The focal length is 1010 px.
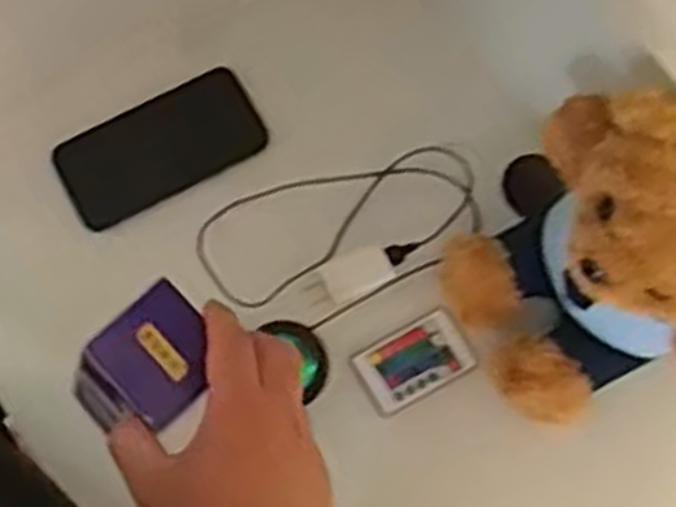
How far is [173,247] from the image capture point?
77.0 centimetres

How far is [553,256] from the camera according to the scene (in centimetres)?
75.9

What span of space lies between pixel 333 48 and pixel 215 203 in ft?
0.52

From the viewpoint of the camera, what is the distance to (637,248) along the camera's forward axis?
0.63 m

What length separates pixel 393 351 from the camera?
2.587ft

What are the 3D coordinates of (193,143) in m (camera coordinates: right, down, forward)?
(-0.116, -0.089, 0.804)

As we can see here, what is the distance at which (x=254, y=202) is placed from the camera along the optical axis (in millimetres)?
789

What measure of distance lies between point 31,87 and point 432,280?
345 mm

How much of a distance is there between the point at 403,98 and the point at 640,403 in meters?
0.28

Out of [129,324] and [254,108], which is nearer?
[129,324]

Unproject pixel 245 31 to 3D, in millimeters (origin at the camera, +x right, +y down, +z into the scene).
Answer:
(-75, -180, 811)

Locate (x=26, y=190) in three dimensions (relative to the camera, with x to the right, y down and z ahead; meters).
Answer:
(-0.248, -0.050, 0.781)

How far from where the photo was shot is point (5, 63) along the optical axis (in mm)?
733

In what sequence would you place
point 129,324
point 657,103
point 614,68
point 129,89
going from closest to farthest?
1. point 129,324
2. point 657,103
3. point 614,68
4. point 129,89

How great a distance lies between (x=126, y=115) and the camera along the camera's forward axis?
798mm

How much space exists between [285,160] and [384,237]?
0.10m

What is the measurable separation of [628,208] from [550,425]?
0.21 m

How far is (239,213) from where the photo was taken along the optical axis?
78.5cm

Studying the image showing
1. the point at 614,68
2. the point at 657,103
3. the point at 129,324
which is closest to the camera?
the point at 129,324

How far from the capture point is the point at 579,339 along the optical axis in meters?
0.80

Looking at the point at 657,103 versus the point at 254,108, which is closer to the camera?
the point at 657,103

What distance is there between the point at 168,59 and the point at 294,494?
17.05 inches

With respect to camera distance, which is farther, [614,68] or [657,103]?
[614,68]
